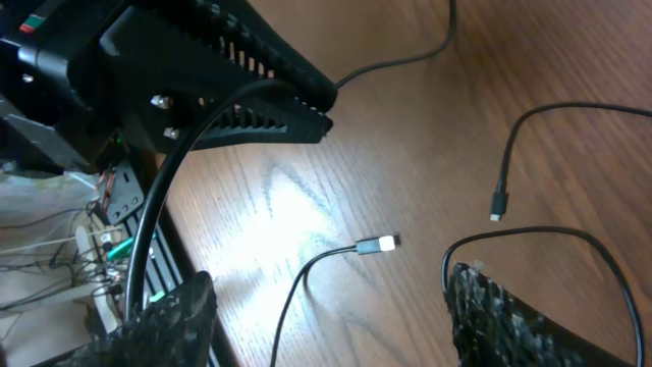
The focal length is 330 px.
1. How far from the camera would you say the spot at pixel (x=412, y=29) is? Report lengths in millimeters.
About 350mm from the camera.
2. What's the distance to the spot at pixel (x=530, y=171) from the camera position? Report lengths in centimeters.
Around 30.6cm.
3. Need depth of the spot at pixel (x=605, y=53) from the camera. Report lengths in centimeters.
Roughly 29.1cm.
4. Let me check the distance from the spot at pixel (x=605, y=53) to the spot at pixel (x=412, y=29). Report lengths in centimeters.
They're about 17.4cm apart.
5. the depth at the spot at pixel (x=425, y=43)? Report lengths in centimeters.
It's about 34.5cm away.
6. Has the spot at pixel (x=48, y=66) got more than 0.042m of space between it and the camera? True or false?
True
